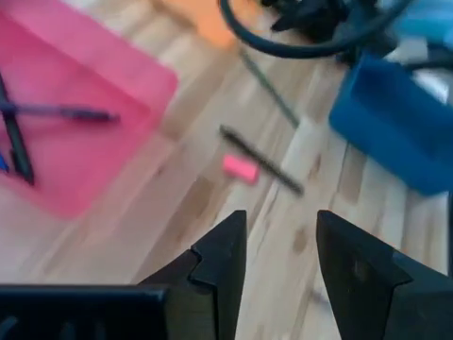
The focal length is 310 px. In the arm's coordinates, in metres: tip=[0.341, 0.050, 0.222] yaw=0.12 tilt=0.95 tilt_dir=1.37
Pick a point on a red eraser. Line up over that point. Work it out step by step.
Red eraser: pixel (241, 168)
Going straight down, the gripper lands at: (171, 306)
Gap right in the picture ~ 0.065 m
Gap up in the picture ~ 0.168 m
Picture right, in the arm's axes = (cos(yaw), sin(yaw)) = (cos(0.12), sin(0.12)) = (0.993, 0.120)
Picture up, in the arm's axes = (-sin(yaw), cos(yaw)) = (-0.120, 0.993)
Move = gap right * picture right + gap up * picture up = 0.065 * (0.993, 0.120) + 0.168 * (-0.120, 0.993) = (0.044, 0.175) m
Target = tip + move = (0.341, 0.050) + (0.044, 0.175) = (0.385, 0.225) m
Length of the move = sqrt(0.044**2 + 0.175**2) = 0.180 m
Lined up to begin with (within 0.02 m)? 0.180 >= 0.02, so no
